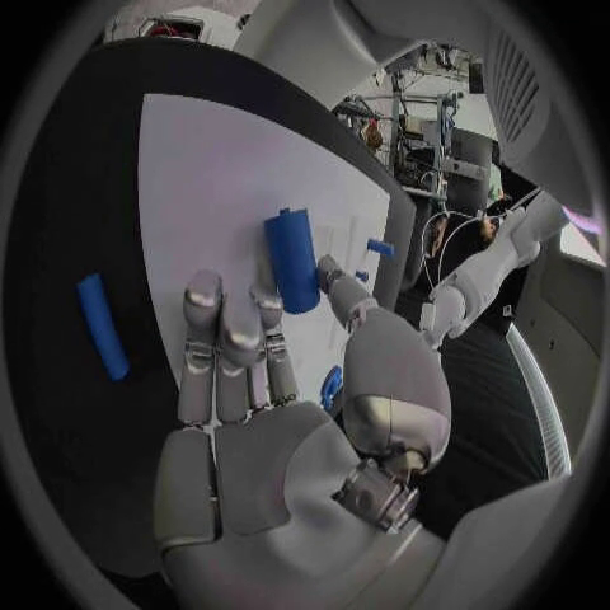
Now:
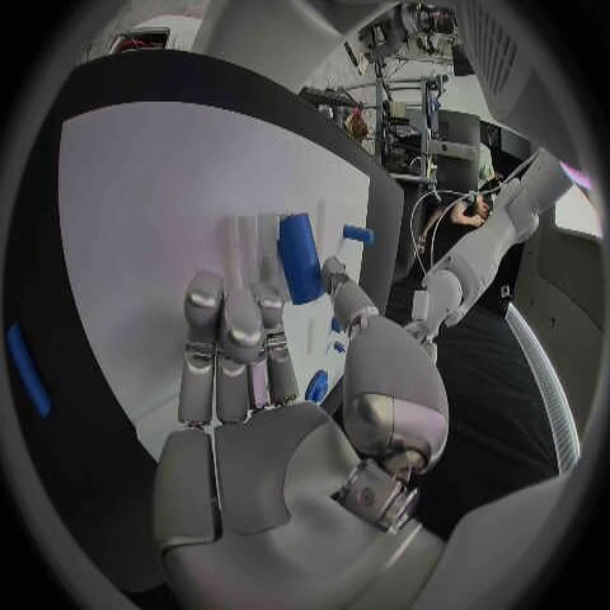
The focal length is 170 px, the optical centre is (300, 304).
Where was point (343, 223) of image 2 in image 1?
[368, 237]
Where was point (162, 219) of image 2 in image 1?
[237, 217]
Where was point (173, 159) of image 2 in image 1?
[249, 166]
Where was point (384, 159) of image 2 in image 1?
[397, 171]
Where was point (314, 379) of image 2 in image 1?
[330, 374]
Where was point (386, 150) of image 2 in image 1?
[400, 163]
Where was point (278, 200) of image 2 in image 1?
[323, 214]
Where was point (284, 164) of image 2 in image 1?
[329, 184]
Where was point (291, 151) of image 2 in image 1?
[335, 173]
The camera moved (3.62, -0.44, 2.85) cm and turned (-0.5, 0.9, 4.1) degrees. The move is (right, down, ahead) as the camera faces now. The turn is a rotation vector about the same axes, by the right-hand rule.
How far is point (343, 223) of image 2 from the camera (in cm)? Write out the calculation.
Match in image 1: (368, 237)
Lens distortion: too large to triangulate
Estimated depth ≈ 23.3 cm
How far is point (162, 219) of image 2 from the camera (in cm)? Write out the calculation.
Match in image 1: (237, 217)
Lens distortion: too large to triangulate
Estimated depth ≈ 8.1 cm
